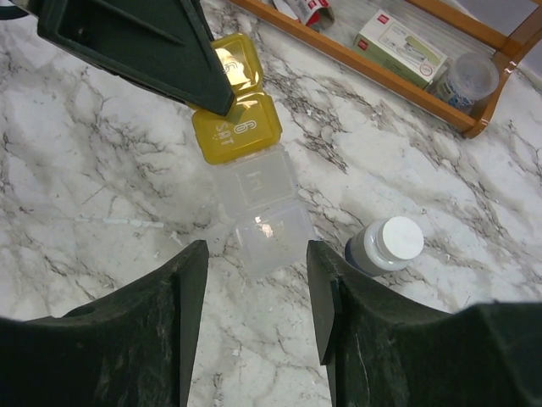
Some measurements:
Question: how far forward must the claw go to be level with the white bottle
[A] 60.9 cm
[B] 29.6 cm
[C] 14.4 cm
[D] 7.0 cm
Answer: D

